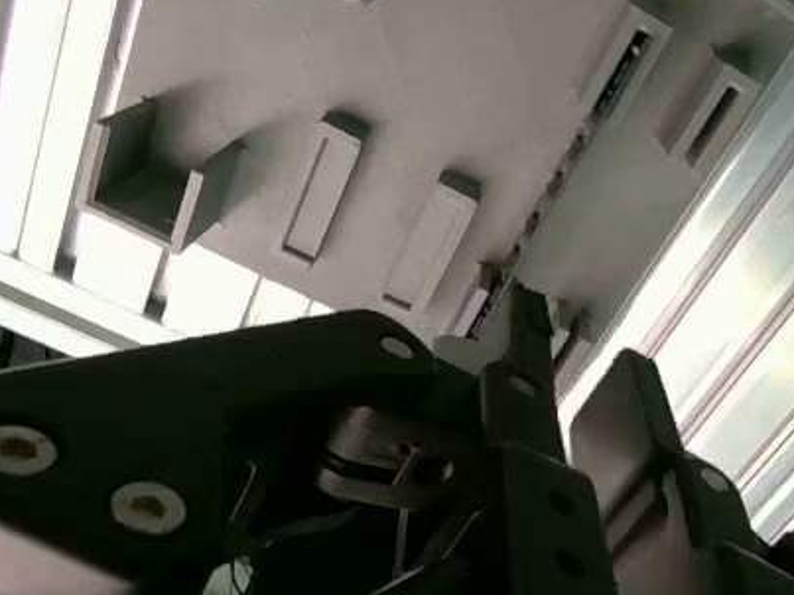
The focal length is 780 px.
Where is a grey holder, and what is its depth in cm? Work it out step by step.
Position in the image: (170, 203)
Edge pixels: (92, 142), (224, 204)
Apparent size = sqrt((224 - 92)**2 + (204 - 142)**2) = 146 px
Actual size ~ 4.9 cm
Depth = focal length * actual size / apparent size = 780 * 4.9 / 146 = 26.2 cm
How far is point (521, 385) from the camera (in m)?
0.121
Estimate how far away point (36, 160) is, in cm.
30.7
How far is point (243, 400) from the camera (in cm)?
9.1
